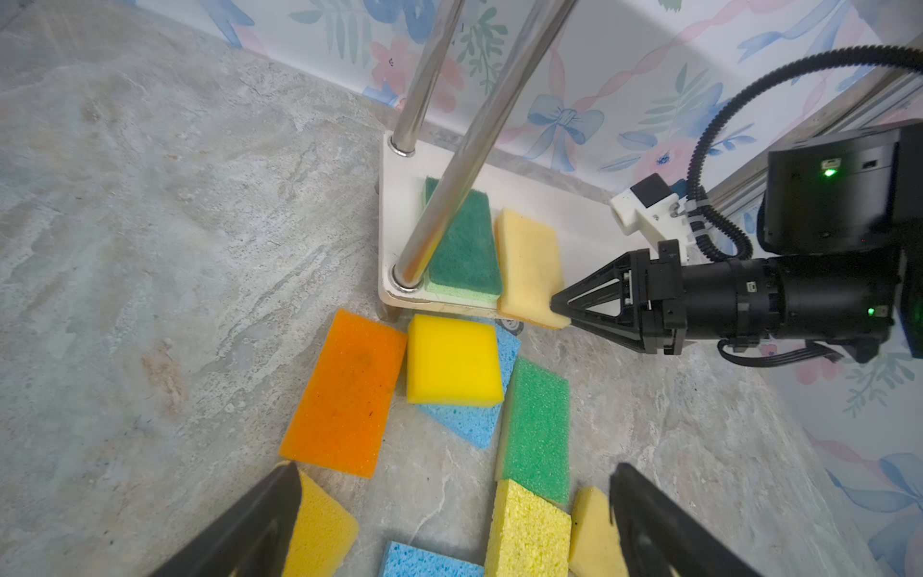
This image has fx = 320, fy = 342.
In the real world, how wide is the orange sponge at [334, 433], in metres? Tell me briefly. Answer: About 0.065m, judging by the image.
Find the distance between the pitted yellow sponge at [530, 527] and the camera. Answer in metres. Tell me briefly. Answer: 0.267m from the camera.
